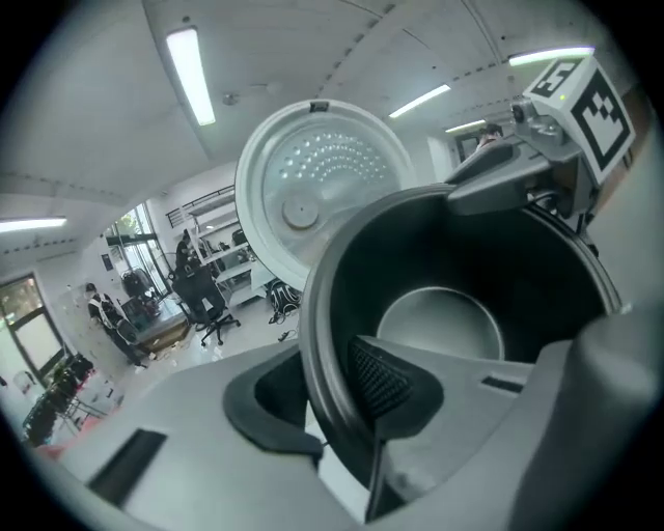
Looking at the point at (x=356, y=227) and the point at (x=242, y=301), the one further back is the point at (x=242, y=301).
The point at (x=360, y=190) is at a depth of 8.1in.
Ranking the point at (x=312, y=330) and the point at (x=388, y=216) by depth, the farther comes out as the point at (x=388, y=216).
Of the point at (x=322, y=165) and the point at (x=231, y=132), the camera is farther from the point at (x=231, y=132).
